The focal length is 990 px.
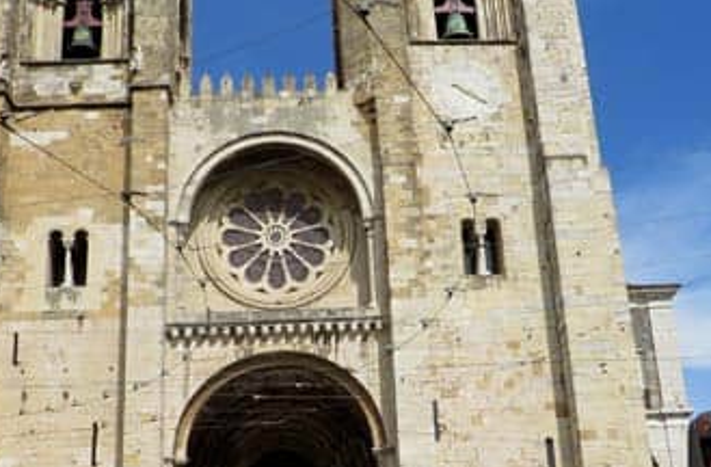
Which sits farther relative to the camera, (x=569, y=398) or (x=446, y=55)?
(x=446, y=55)

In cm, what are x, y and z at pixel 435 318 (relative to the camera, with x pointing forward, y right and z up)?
(2286, 183, -196)

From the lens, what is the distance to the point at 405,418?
21672 millimetres

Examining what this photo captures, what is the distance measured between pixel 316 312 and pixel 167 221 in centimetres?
430

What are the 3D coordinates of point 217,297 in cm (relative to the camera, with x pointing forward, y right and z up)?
(2471, -348, -160)

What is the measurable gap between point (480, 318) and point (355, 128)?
19.5 feet

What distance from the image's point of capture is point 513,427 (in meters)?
22.2

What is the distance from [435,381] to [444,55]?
347 inches

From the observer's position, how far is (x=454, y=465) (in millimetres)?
21781

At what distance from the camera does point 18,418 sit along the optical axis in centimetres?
2210

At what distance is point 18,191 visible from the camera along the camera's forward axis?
24.4 m

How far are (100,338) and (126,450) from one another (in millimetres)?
2939

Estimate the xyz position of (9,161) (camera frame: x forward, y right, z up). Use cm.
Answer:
(2467, -873, 183)

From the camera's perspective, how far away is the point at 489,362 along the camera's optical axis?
22.7 meters

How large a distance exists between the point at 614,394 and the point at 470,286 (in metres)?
4.07

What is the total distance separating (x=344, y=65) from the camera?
2644cm

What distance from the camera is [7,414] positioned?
22.2 meters

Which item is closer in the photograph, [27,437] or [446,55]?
[27,437]

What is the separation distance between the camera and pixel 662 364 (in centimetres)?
4478

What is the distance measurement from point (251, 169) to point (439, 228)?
545 centimetres
